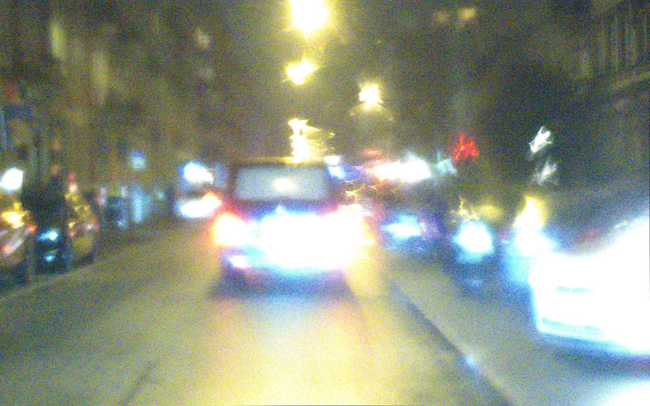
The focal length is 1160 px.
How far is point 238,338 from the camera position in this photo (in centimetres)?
1163

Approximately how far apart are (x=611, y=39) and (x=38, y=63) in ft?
73.1

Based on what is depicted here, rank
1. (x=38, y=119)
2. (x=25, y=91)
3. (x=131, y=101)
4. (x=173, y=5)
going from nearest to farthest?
(x=25, y=91) < (x=38, y=119) < (x=131, y=101) < (x=173, y=5)

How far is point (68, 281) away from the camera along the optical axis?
19.3 metres

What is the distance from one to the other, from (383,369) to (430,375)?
789 millimetres

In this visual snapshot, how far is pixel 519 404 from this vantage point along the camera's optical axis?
8.28 m

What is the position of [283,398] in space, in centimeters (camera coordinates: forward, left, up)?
(843, 28, -144)

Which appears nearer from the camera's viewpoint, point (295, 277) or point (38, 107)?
point (295, 277)

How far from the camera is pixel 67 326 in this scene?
12757 millimetres

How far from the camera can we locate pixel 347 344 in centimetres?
1077

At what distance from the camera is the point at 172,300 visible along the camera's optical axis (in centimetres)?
1552

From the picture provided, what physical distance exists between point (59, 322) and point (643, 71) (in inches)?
1228

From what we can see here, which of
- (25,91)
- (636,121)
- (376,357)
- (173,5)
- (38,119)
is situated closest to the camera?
(376,357)

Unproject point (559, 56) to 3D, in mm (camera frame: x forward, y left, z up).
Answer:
(54513, -11111, 6644)

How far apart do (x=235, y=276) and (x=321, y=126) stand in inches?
2466

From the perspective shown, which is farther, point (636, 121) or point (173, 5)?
point (173, 5)

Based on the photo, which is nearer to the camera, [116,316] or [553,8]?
[116,316]

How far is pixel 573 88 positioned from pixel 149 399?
1527 inches

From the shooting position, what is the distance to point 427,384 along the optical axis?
28.8ft

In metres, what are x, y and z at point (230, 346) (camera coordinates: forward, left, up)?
(11.13, 0.89, -1.41)

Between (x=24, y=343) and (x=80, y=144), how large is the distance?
30.5 meters

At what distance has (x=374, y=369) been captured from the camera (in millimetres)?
10017

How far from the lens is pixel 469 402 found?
28.3 ft
